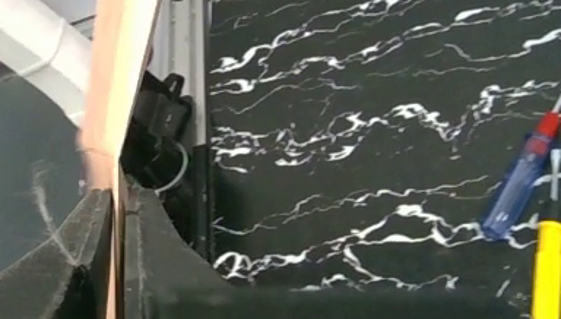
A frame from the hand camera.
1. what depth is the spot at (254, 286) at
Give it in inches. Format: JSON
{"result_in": 23.5}
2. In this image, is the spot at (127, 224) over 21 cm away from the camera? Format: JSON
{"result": false}
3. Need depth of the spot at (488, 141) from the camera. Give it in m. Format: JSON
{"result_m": 0.604}
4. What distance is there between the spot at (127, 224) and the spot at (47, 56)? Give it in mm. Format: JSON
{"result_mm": 436}
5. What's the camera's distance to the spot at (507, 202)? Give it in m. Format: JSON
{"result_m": 0.553}
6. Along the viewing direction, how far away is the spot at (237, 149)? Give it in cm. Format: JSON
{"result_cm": 68.5}
